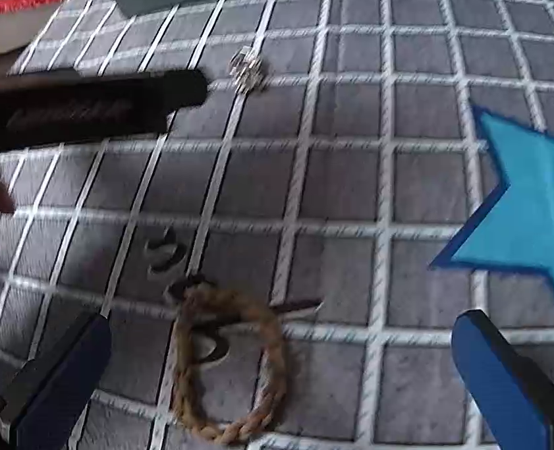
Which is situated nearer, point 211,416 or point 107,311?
point 211,416

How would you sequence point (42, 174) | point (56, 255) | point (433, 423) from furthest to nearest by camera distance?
point (42, 174)
point (56, 255)
point (433, 423)

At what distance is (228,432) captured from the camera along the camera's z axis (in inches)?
5.28

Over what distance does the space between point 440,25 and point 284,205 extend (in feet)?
0.485

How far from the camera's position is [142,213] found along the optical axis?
0.191m

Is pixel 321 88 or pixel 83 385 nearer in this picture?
pixel 83 385

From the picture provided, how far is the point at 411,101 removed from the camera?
18.6cm

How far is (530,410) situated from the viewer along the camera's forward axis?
2.61 inches

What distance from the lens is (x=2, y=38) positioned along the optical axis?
3.701 feet

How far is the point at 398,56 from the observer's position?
201mm

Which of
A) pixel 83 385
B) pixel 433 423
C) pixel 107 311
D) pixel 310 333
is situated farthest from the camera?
pixel 107 311

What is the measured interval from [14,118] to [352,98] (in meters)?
0.154

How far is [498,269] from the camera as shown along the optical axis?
142 mm

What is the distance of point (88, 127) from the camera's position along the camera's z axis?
113mm

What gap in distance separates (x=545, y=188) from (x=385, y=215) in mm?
76

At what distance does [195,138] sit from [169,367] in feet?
0.375

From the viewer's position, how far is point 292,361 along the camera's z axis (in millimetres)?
146

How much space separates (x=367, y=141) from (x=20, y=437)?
0.173 metres

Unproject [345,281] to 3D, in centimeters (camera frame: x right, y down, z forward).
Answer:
(2.6, 2.2, 15.5)

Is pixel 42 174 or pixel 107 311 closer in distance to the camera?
pixel 107 311

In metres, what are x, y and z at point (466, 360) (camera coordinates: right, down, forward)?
(0.054, 0.039, 0.103)

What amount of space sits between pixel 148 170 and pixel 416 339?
0.495 feet

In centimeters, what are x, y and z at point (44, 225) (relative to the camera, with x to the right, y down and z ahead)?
(-13.2, 0.2, 20.4)
